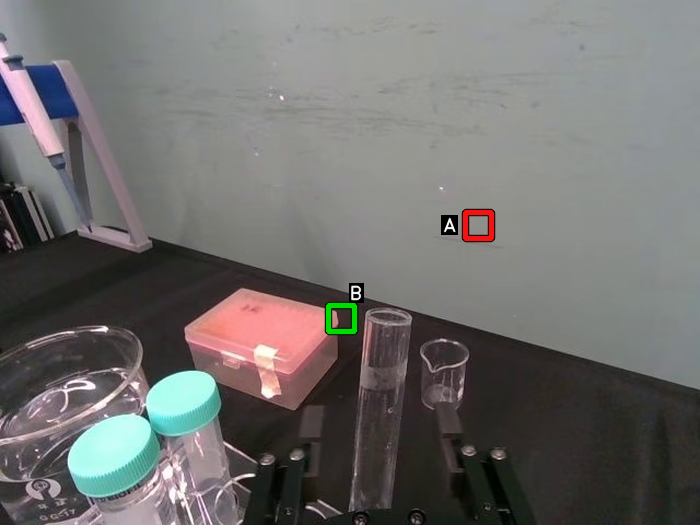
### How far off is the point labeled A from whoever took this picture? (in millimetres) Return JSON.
{"answer_mm": 712}

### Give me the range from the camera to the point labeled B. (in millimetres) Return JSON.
{"answer_mm": 494}

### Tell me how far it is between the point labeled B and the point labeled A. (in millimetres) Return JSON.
{"answer_mm": 336}

